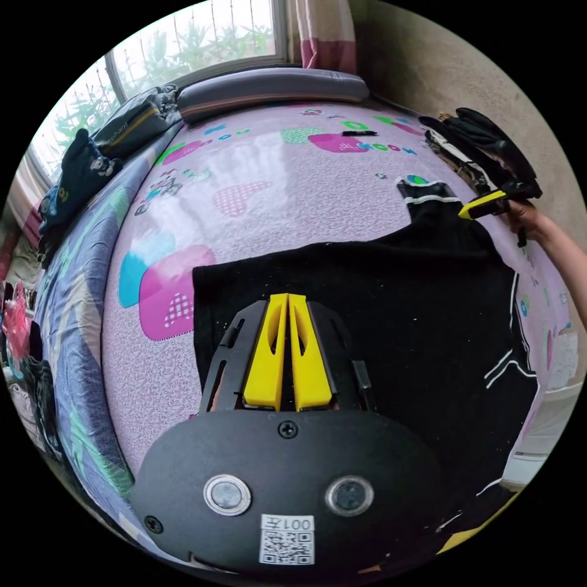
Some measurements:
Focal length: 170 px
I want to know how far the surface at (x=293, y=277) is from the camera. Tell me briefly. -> Estimated at 17.4 centimetres.
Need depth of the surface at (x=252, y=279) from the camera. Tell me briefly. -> Depth: 17.4 centimetres.
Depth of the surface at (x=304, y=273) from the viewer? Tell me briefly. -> 17.5 centimetres, roughly.
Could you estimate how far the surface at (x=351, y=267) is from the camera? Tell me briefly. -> I'd estimate 17.5 centimetres.
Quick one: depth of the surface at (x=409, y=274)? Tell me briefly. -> I'd estimate 17.0 centimetres.
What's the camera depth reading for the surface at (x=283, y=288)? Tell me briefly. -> About 17.1 centimetres.
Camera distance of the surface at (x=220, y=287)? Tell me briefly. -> Its depth is about 17.1 centimetres.
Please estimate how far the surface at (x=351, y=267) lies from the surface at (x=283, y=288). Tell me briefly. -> Roughly 7.4 centimetres in a straight line.
